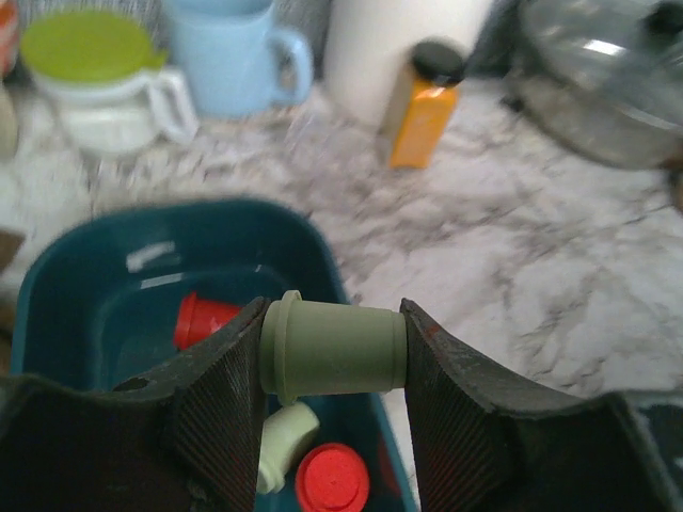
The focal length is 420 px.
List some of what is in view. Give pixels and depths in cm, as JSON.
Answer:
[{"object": "red capsule", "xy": [204, 318], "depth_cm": 24.6}, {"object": "dark teal storage basket", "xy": [86, 289], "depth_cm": 25.2}, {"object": "pale green capsule", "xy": [342, 346], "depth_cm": 12.6}]

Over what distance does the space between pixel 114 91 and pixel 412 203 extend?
24.7cm

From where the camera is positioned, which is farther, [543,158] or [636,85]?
[636,85]

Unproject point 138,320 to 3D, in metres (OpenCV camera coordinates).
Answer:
(-0.131, 0.041, 0.268)

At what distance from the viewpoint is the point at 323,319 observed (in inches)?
5.13

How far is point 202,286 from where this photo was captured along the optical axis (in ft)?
0.94

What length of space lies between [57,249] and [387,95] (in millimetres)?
281

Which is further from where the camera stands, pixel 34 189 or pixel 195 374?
pixel 34 189

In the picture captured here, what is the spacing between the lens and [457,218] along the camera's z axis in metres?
0.37

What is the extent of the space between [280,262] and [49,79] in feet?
0.64

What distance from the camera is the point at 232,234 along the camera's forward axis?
0.27 metres

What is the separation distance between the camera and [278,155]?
0.37m

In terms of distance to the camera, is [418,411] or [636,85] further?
[636,85]

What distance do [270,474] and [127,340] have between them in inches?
4.93

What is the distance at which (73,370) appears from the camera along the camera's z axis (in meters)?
0.23

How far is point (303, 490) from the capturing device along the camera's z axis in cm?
20.1

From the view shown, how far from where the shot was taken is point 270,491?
0.696 ft

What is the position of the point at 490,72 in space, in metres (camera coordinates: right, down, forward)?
(0.184, -0.230, 0.513)
